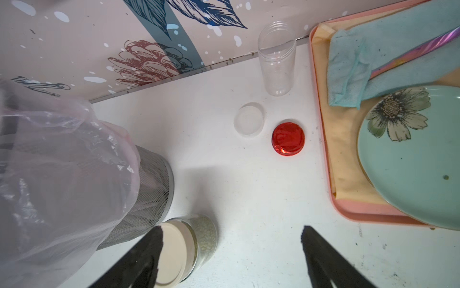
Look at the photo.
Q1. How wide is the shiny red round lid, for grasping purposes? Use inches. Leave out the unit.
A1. 2.4

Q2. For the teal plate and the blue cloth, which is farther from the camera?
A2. blue cloth

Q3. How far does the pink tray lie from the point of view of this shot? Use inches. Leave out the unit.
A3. 10.4

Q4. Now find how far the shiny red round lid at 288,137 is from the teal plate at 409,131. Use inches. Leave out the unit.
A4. 7.3

